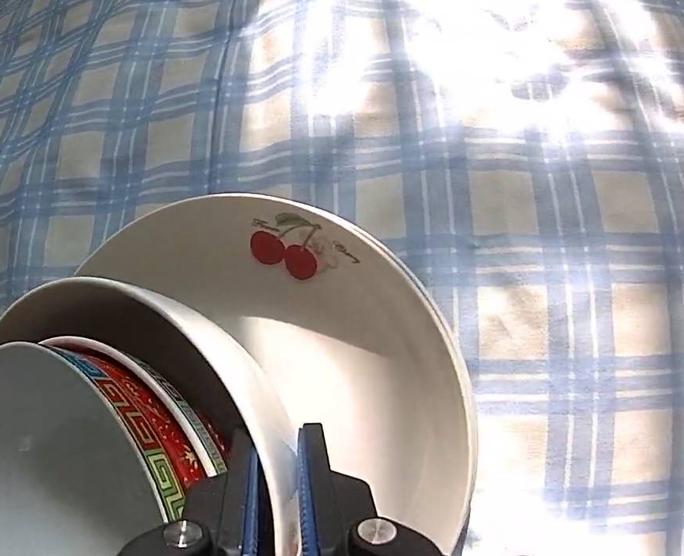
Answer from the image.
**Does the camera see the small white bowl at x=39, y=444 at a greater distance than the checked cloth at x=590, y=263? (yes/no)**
no

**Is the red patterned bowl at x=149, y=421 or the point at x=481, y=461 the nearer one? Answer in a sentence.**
Between the point at x=481, y=461 and the red patterned bowl at x=149, y=421, the nearer to the camera turns out to be the red patterned bowl at x=149, y=421.

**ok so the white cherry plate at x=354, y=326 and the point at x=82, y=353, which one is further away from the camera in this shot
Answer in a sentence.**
Between the white cherry plate at x=354, y=326 and the point at x=82, y=353, the object deeper in the scene is the white cherry plate at x=354, y=326.

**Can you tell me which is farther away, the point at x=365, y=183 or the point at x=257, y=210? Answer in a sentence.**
In terms of distance to the camera, between the point at x=365, y=183 and the point at x=257, y=210 the larger belongs to the point at x=365, y=183.

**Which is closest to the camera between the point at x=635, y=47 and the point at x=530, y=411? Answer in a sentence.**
The point at x=635, y=47 and the point at x=530, y=411 differ in depth, and the closer of them is the point at x=530, y=411.

